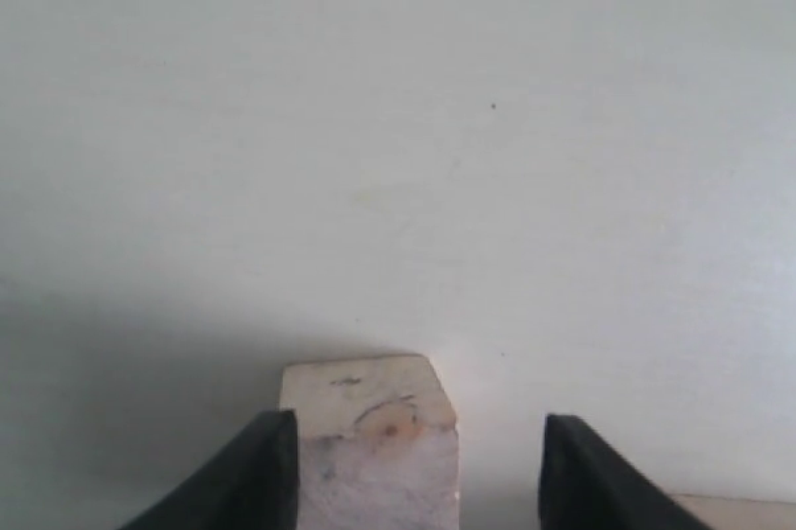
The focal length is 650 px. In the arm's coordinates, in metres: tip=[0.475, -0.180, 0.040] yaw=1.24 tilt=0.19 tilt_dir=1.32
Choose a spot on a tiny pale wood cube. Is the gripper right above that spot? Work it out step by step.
Tiny pale wood cube: pixel (377, 521)
Where the gripper would land: (404, 390)
Error right in the picture ≈ -0.007 m
Error up in the picture ≈ -0.027 m
Picture right, in the arm's axes = (cos(yaw), sin(yaw)) = (cos(1.24), sin(1.24)) = (0.325, 0.946)
Picture up, in the arm's axes = (-sin(yaw), cos(yaw)) = (-0.946, 0.325)
Move = error right × picture right + error up × picture up = -0.007 × (0.325, 0.946) + (-0.027) × (-0.946, 0.325) = (0.023, -0.015) m
New position = tip + move = (0.475, -0.180) + (0.023, -0.015) = (0.498, -0.195) m
Distance to move = √(0.023² + (-0.015)²) = 0.027 m
Lined up (within 0.02 m)? 0.027 ≥ 0.02, so no
